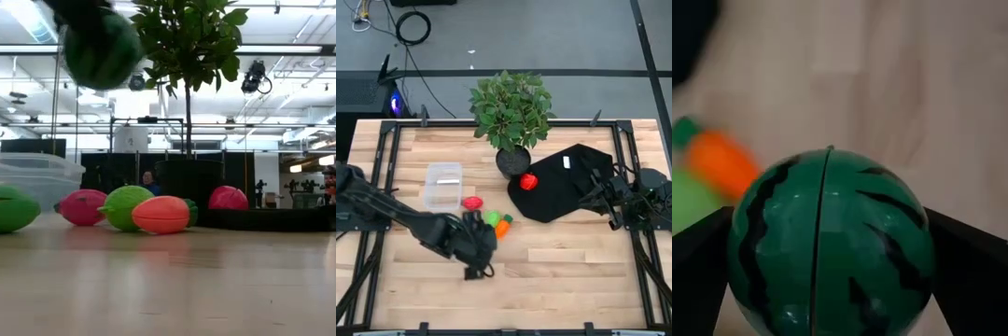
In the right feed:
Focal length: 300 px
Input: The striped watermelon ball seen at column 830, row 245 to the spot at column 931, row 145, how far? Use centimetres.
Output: 20.5
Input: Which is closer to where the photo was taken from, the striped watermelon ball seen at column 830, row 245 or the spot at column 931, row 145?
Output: striped watermelon ball seen at column 830, row 245
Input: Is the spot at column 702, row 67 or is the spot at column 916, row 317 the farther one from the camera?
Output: spot at column 702, row 67
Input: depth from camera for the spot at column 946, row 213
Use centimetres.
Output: 25.0
